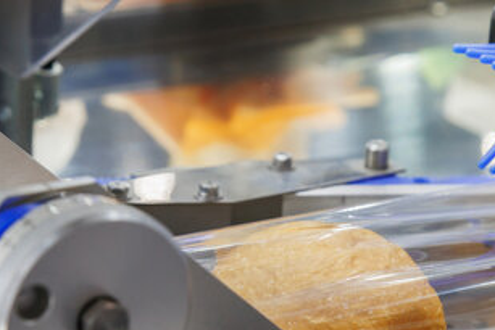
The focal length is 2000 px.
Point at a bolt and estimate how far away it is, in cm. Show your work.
Pixel: (103, 322)
Opposite edges: (78, 324), (128, 321)
Size in the image = √((128 − 78)² + (324 − 321)²) = 50 px
Real size ≈ 2.2 cm
Depth = focal length × real size / size in the image = 2000 × 2.2 / 50 = 88.0 cm
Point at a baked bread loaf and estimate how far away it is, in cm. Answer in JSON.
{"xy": [341, 298], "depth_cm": 112.8}
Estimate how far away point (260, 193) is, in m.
1.36
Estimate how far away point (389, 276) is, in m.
1.15
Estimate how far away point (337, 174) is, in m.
1.43
